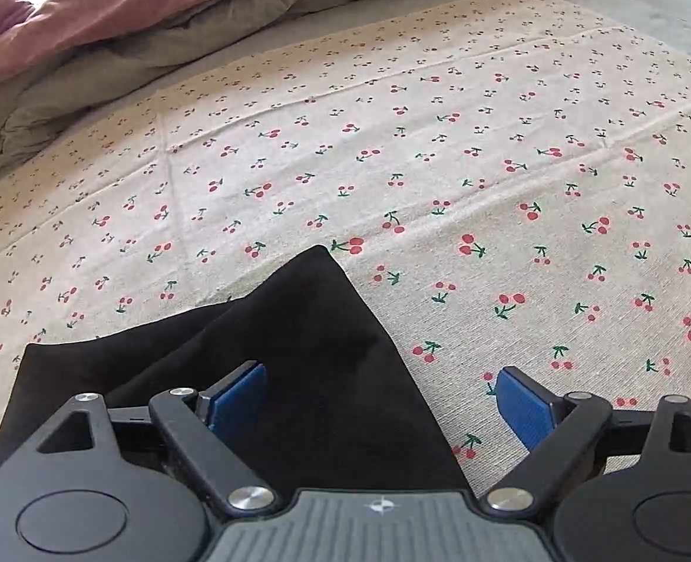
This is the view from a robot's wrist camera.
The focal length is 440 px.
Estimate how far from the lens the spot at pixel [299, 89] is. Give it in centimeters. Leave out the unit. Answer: 39.5
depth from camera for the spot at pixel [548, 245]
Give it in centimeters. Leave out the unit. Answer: 21.8
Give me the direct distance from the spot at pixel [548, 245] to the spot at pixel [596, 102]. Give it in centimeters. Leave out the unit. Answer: 18.8
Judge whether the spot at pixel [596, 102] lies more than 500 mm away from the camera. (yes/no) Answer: no
